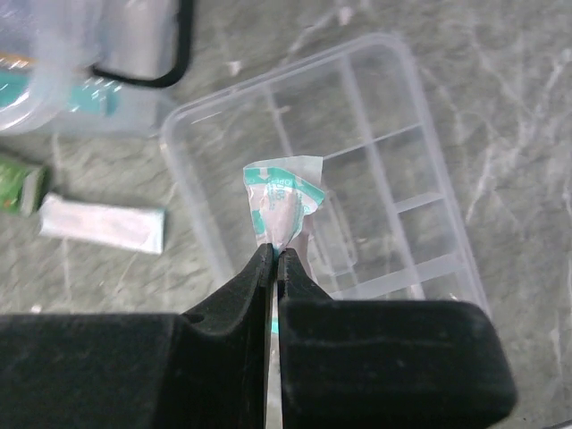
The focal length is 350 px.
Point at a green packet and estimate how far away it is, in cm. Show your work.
Pixel: (22, 179)
Opposite edges: (13, 212), (23, 162)
Size in pixels = √((23 − 13)² + (212 − 162)²) = 51 px
Real size ≈ 3.4 cm
Depth = focal length × real size ÷ size in pixels = 350 × 3.4 ÷ 51 = 23.3 cm
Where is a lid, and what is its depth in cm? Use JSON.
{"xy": [349, 105], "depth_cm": 22.9}
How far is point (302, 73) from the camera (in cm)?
22.8
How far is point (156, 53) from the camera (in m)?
0.23
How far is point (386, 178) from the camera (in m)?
0.23
